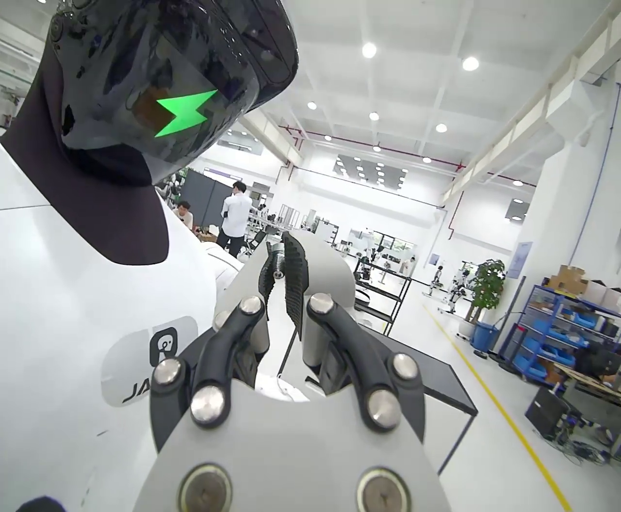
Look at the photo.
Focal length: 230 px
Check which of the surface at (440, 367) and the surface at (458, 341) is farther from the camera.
The surface at (458, 341)
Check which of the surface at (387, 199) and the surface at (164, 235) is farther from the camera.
The surface at (387, 199)
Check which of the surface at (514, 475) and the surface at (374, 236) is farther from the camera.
The surface at (374, 236)
